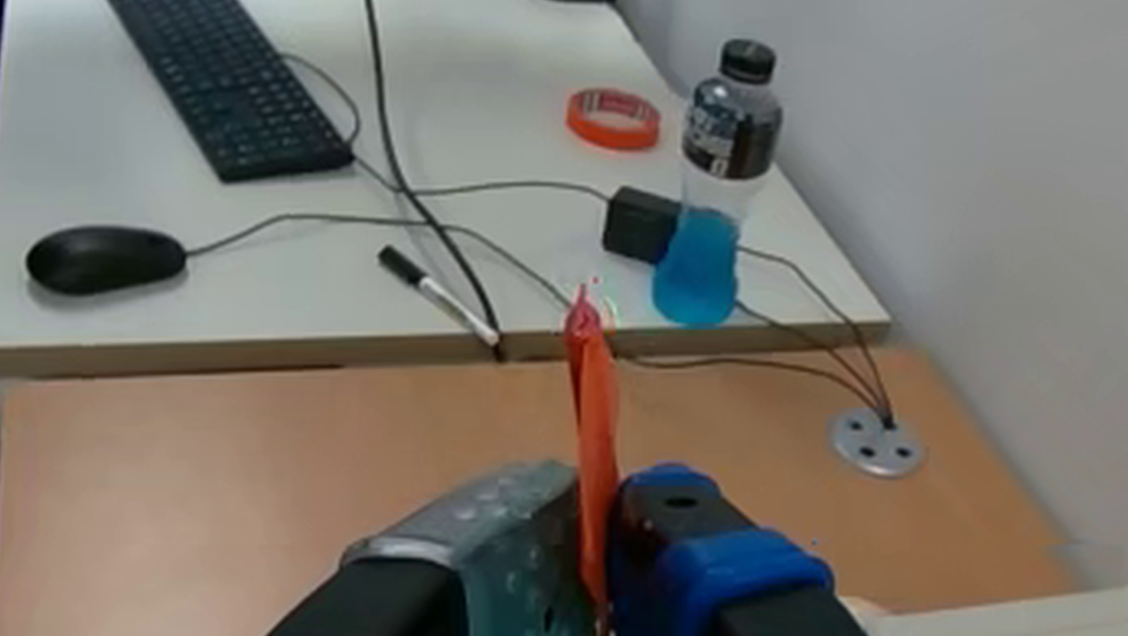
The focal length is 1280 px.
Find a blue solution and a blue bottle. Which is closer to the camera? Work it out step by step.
Blue solution: at (696, 272), depth ≈ 99.2 cm
Blue bottle: at (731, 125), depth ≈ 89.6 cm
Depths: 89.6 < 99.2
Answer: blue bottle
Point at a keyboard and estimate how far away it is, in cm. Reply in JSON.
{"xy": [233, 86], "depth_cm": 108.9}
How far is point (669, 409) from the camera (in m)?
0.931
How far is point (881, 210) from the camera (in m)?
1.099
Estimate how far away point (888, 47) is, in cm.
107.2
